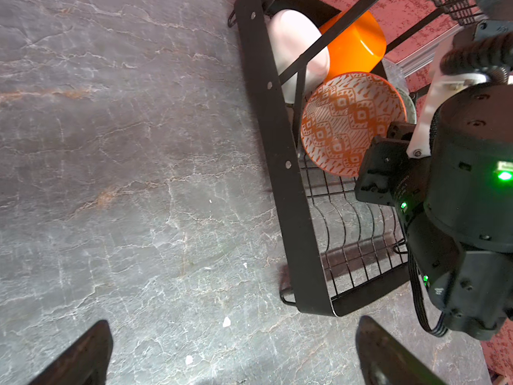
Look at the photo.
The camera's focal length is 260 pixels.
1. Does the red-and-white bowl at (345, 121) appear on the left or right relative to the tool tip?
right
2. What is the fingertip distance to the wavy dividers at (358, 236), in metres?
0.384
3. Find the depth of the red-and-white bowl at (345, 121). Use metres.
0.344
